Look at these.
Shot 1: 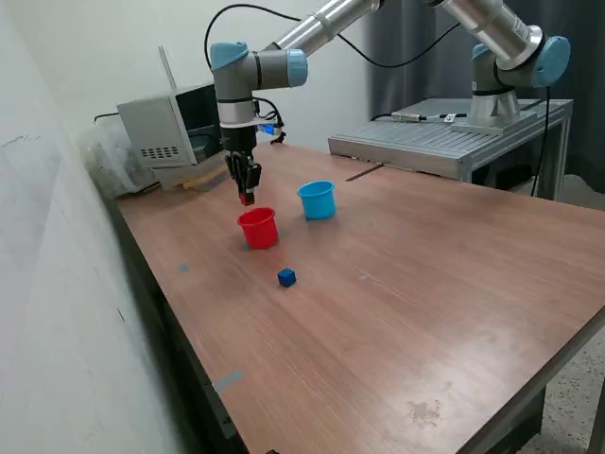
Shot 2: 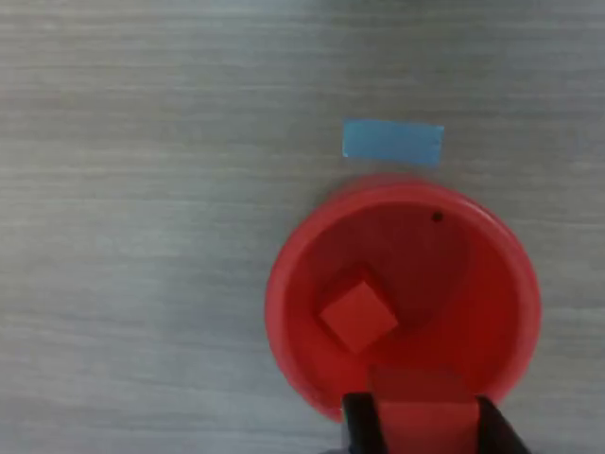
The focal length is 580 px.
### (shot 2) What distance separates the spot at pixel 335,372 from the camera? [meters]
0.234

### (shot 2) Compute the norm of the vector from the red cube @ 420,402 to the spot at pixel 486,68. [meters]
0.163

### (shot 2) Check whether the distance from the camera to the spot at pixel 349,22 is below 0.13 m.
no

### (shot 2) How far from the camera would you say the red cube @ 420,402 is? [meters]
0.139

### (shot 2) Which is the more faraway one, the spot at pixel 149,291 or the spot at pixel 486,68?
spot at pixel 149,291

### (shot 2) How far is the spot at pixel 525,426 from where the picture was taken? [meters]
0.291

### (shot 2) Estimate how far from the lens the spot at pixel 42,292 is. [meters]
0.294

